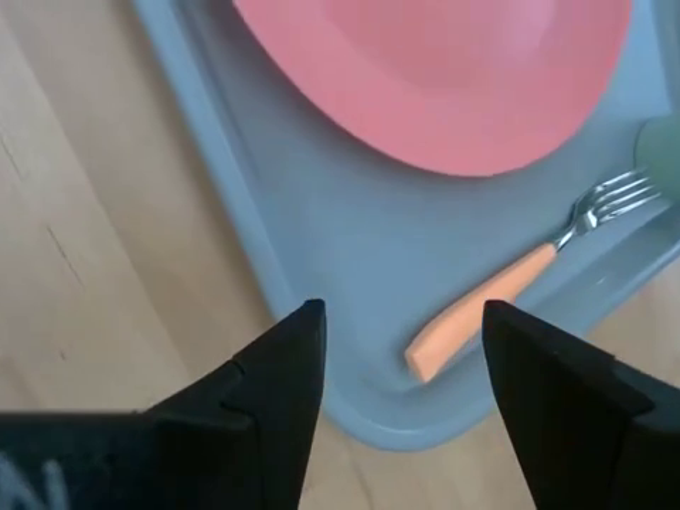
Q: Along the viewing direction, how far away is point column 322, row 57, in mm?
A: 174 millimetres
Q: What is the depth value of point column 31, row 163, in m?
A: 0.151 metres
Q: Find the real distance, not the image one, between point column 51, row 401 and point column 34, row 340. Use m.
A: 0.022 metres
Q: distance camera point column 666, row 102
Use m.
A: 0.301 metres
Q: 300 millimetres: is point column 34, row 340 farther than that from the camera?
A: No
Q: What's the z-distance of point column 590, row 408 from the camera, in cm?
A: 6.4 centimetres
